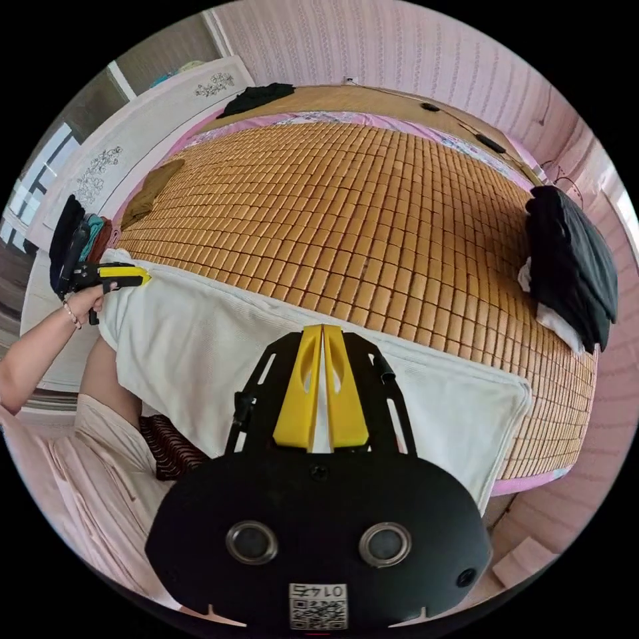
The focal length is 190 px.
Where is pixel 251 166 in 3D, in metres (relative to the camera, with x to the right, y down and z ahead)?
(-0.176, -0.411, 0.350)

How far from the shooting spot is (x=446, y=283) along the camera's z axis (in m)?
0.228

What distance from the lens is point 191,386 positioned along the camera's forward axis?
238 mm

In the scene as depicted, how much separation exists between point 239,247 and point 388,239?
24.4 cm

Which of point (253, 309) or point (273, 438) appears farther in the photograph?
point (253, 309)

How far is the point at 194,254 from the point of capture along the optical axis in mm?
296

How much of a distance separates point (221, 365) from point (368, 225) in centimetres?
30.5

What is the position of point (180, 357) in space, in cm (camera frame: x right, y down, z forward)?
(-23.0, 4.9, 25.1)

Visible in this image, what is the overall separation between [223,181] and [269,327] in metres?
0.421

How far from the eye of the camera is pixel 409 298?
9.13 inches

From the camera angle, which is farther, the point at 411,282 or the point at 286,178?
the point at 286,178

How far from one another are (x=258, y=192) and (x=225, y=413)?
409mm

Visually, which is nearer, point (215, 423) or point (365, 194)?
point (215, 423)

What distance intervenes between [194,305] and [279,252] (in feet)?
0.544

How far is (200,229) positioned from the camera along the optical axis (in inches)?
12.27

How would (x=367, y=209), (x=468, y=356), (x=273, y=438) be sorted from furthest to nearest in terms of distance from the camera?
(x=367, y=209) > (x=468, y=356) > (x=273, y=438)

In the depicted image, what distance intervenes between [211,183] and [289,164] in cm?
21.7

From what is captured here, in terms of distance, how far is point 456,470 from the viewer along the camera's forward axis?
0.566 feet

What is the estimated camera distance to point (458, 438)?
0.607 ft

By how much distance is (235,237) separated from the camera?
291mm

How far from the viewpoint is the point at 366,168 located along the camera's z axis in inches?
11.81

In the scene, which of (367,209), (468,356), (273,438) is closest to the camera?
(273,438)

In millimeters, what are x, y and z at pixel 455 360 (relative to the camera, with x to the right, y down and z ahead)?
(178, 43, 207)
